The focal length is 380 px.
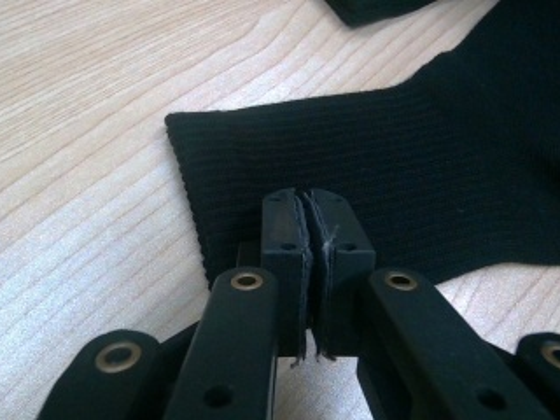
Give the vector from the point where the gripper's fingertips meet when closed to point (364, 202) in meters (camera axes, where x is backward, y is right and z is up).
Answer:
(-0.007, 0.021, 0.010)

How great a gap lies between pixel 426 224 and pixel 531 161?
53 millimetres

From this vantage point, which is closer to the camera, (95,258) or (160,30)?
(95,258)

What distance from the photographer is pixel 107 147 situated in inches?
4.72

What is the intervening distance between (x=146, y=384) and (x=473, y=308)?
0.323ft

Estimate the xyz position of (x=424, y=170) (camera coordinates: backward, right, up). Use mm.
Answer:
(-131, 49, 13)

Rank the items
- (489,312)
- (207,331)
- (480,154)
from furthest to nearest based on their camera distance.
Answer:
(480,154) → (489,312) → (207,331)

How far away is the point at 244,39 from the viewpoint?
150 millimetres

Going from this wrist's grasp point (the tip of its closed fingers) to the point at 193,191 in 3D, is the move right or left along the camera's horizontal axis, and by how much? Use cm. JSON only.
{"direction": "left", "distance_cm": 3.1}

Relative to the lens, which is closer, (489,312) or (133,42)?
(489,312)

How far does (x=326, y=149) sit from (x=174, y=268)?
0.062 m

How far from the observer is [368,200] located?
0.400 feet

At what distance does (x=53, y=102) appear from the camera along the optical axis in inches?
4.87

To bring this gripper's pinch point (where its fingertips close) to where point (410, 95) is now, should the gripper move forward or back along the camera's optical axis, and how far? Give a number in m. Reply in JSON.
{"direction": "forward", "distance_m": 0.033}

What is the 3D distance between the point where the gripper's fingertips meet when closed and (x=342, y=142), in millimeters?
38

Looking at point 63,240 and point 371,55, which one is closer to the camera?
point 63,240

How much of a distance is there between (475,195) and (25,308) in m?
0.139

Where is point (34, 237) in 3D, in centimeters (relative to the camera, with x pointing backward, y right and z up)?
(-10.4, -6.9, -0.8)

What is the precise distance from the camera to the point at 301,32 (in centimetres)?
15.7

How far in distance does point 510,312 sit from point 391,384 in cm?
7.4

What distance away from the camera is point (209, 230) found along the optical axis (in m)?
0.102

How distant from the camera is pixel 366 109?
0.140m

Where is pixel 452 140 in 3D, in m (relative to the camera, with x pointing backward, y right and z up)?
(-0.139, 0.062, 0.025)

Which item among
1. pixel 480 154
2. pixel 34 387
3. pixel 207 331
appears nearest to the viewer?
pixel 207 331

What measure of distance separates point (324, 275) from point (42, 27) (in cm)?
14.1

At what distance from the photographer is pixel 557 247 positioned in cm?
12.7

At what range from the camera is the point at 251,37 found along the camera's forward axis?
151 mm
